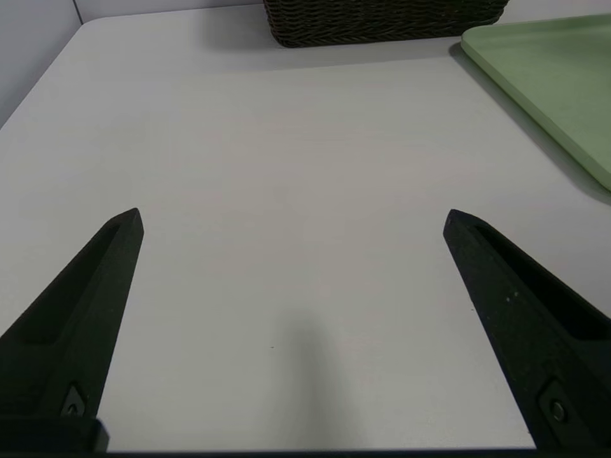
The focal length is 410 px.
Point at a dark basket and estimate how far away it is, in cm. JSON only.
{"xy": [383, 22], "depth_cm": 41.4}
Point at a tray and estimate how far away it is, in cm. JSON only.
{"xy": [575, 82], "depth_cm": 34.0}
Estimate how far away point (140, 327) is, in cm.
20.9
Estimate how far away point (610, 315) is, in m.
0.19
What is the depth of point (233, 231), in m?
0.25
